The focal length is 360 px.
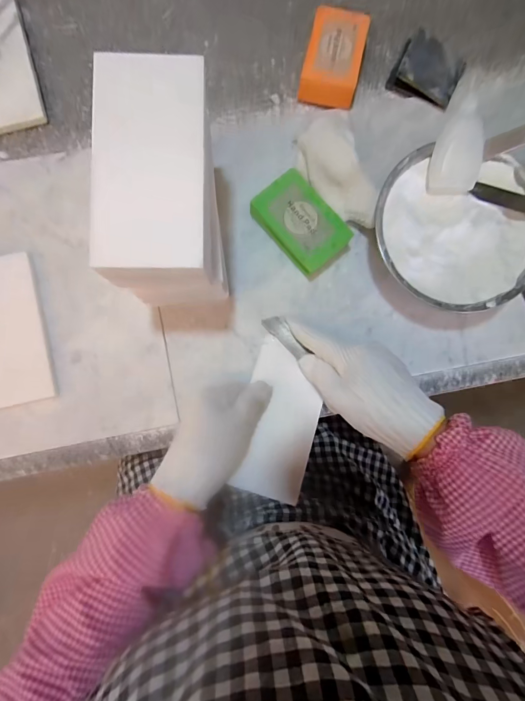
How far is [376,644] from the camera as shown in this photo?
164mm

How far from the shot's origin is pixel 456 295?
1.126 feet

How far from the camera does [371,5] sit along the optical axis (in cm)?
42.3

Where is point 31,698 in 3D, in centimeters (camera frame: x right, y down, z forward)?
(-14.5, 21.8, 22.3)

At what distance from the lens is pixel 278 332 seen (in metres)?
0.37

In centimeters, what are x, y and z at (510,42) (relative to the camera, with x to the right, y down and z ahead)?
(30.3, -37.5, 43.3)

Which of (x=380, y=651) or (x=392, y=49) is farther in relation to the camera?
(x=392, y=49)

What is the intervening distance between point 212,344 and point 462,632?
11.33 inches

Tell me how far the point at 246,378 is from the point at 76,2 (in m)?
0.47

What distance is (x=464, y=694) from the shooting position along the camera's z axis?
0.15 m

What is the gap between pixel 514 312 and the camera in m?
0.39

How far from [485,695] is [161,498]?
0.21m

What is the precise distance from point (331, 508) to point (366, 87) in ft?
1.56

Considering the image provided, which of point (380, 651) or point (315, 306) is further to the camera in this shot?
point (315, 306)

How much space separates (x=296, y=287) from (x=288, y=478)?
7.58 inches

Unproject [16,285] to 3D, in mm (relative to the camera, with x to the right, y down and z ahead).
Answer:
(-250, -66, 360)

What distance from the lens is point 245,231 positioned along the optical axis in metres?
0.38

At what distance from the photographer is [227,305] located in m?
0.37

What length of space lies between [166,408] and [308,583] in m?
0.22

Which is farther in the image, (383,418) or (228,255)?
(228,255)

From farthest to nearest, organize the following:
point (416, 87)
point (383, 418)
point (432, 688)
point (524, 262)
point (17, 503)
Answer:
point (17, 503) → point (416, 87) → point (524, 262) → point (383, 418) → point (432, 688)

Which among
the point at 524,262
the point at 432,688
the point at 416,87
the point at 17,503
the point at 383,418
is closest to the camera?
the point at 432,688

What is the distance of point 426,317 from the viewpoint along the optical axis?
1.265 ft
